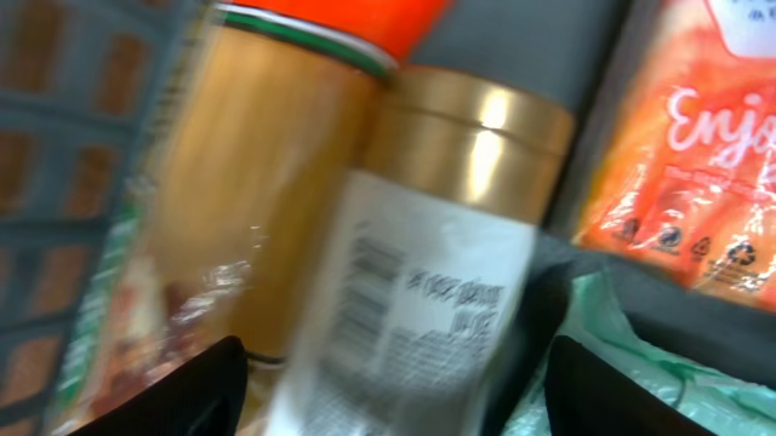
Suppose the orange packet at <690, 133> gets carried past the jar at <426, 242> to its far side. Would it go left or right across the image?
Left.
Coming at the orange packet at <690, 133> from the side nearest the gripper: is that from the left or right in the image?
Left.
